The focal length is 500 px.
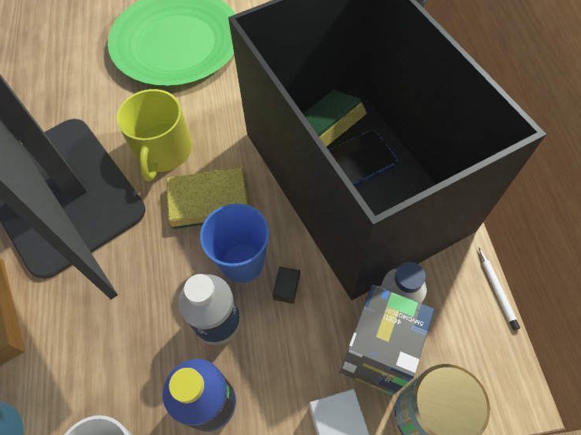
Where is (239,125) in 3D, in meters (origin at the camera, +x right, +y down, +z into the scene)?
(-0.078, -0.142, 0.768)

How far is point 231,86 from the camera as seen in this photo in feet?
2.64

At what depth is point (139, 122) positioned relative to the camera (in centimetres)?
73.9

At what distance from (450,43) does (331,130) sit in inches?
7.96

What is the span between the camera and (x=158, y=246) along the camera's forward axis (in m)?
0.68

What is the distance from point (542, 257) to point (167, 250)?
2.254ft

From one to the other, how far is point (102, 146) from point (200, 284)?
1.121 feet

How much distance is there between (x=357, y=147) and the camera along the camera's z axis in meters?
0.73

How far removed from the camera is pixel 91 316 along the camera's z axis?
635mm

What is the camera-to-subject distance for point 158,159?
2.310 ft

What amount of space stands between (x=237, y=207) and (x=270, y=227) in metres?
0.10

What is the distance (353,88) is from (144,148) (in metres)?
0.34

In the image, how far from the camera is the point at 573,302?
858mm

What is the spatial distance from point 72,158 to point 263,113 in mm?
311

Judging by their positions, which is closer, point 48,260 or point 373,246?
point 373,246

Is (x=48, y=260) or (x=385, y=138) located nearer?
(x=48, y=260)

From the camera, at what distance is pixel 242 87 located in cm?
65.1

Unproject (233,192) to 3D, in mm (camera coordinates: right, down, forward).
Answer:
(-78, -34, 684)

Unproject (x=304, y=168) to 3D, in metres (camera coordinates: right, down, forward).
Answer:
(0.016, -0.055, 0.559)

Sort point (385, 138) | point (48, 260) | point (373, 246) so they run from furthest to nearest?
1. point (385, 138)
2. point (48, 260)
3. point (373, 246)

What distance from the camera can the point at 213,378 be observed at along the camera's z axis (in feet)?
1.63

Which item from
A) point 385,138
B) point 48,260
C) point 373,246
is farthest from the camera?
point 385,138
